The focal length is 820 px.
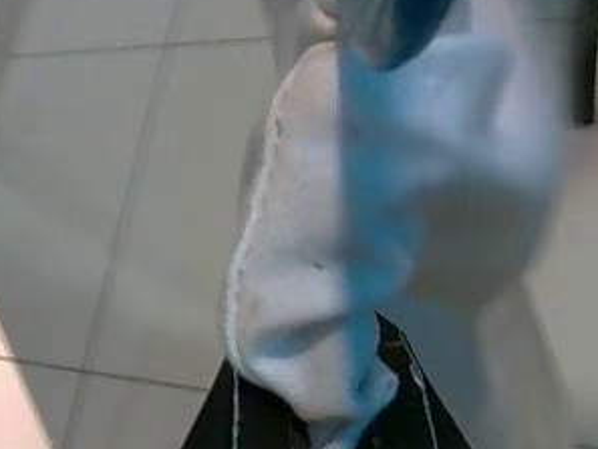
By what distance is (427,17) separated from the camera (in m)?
0.064

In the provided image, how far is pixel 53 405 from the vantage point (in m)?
1.041

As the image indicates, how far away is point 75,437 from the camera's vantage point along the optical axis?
1.015 m

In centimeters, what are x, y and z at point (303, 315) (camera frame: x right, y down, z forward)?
(0.0, 0.9, 7.9)

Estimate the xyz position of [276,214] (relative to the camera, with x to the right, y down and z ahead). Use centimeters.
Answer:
(-0.2, -0.1, 8.7)

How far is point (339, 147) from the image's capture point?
0.086 m

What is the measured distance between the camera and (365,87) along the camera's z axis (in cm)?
8.2

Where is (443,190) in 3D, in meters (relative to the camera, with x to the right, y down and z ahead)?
(0.016, -0.004, 0.090)

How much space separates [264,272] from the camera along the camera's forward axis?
0.081m

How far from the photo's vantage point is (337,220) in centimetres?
8.4

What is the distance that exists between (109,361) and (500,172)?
1000 millimetres

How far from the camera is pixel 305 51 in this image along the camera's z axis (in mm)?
89

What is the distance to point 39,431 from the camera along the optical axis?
3.392ft
